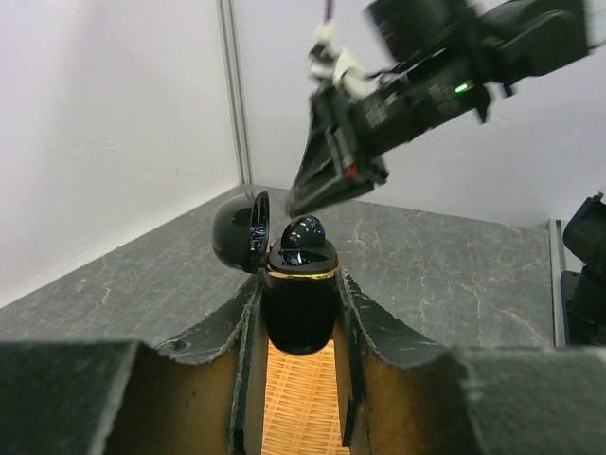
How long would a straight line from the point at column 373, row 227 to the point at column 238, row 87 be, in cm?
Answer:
About 50.2 centimetres
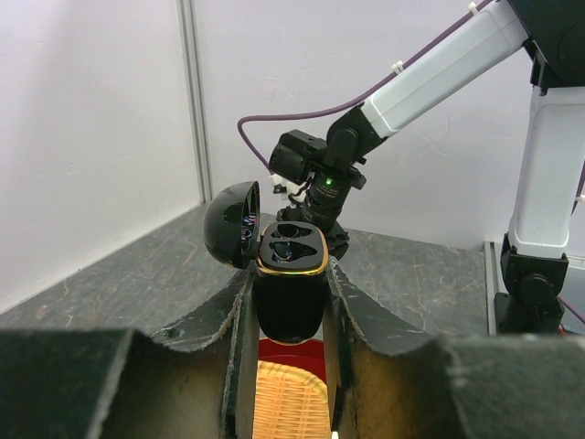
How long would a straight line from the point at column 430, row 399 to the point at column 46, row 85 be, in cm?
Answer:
About 75.5 centimetres
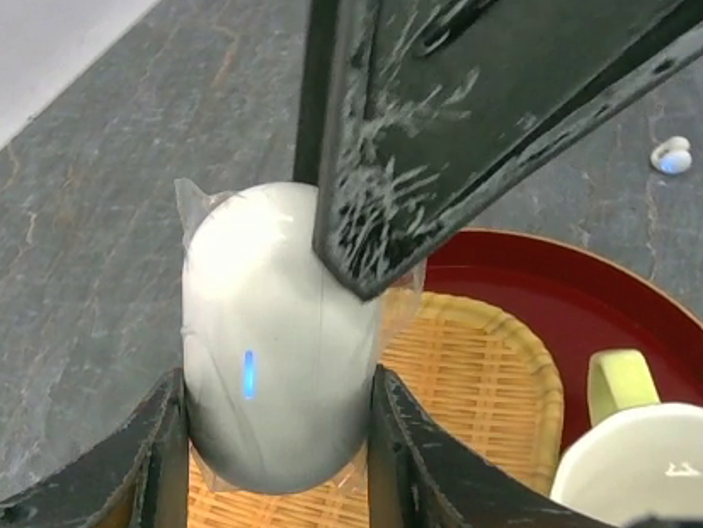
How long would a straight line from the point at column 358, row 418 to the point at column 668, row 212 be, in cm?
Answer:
About 35.8 centimetres
